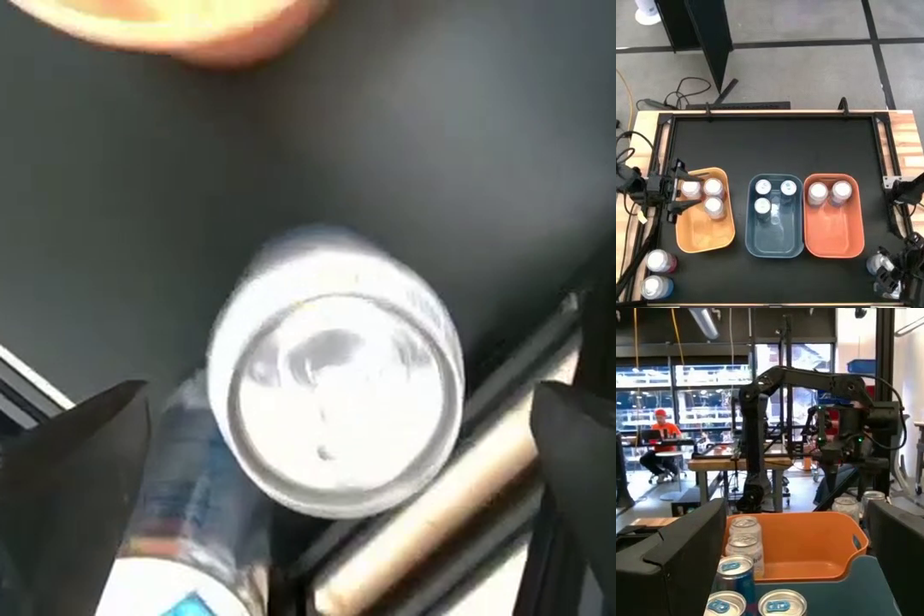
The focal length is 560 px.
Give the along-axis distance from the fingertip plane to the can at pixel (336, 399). The approach depth from the fingertips to the can at pixel (336, 399) is about 1.8 cm.
